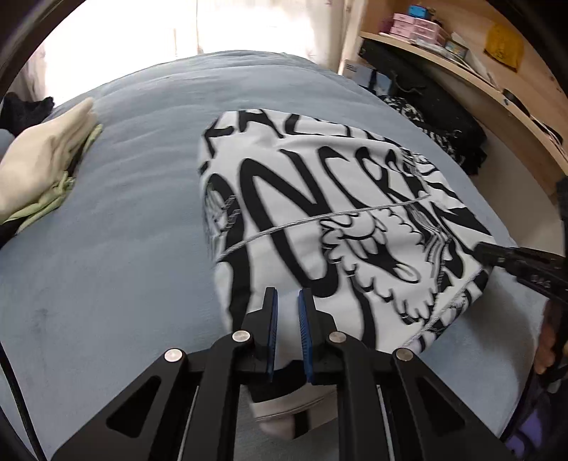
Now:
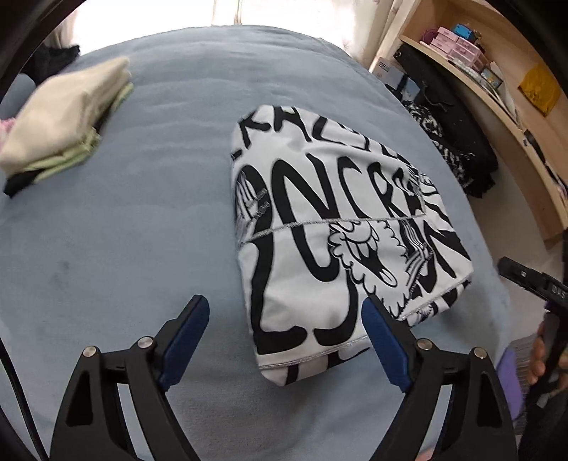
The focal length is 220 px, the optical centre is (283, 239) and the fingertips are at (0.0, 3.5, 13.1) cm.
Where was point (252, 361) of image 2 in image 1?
[248, 411]
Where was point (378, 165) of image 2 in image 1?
[366, 150]
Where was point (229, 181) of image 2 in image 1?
[198, 199]
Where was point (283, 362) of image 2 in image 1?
[286, 411]
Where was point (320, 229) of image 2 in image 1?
[308, 230]
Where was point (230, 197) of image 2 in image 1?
[200, 216]
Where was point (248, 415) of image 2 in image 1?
out of view
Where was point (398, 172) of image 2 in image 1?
[389, 154]
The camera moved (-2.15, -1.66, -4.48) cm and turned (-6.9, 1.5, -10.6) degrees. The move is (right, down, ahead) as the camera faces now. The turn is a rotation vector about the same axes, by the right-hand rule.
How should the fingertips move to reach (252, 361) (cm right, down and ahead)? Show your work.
Match in image 1: (248, 411)
Lens distortion: too large to triangulate
Depth by eye ~ 19.7 cm
Right of the camera ~ -3.1 cm
Down from the camera ~ 12.4 cm
From the fingertips = (right, down, depth) - fingertips = (-3.1, 12.4, 19.7) - (0.0, 3.5, 13.1) = (-3.1, 8.9, 6.6) cm
Is that point where the fingertips would close? no
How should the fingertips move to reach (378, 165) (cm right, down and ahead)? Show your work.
Match in image 1: (366, 150)
Lens distortion: noticeable, but triangulation still works here
With the camera's turn undone = (366, 150) rotated by (6.9, -1.5, 10.6) degrees = (382, 136)
Parallax in y = 136 - 165 = -29 px
Pixels from centre = 136 - 239 = -103 px
Depth = (focal length * move down - pixels from centre * move ahead) / parallax = (220 * (-1.66) - (-103) * (-4.48)) / (-29) = (-365.2 - 461.44) / (-29) = -826.64 / (-29) = 28.5 cm
Right of the camera ~ 14.0 cm
Down from the camera ~ -10.8 cm
From the fingertips = (right, down, depth) - fingertips = (14.0, -10.8, 28.5) - (0.0, 3.5, 13.1) = (14.0, -14.3, 15.4) cm
Is that point where the fingertips would close? no
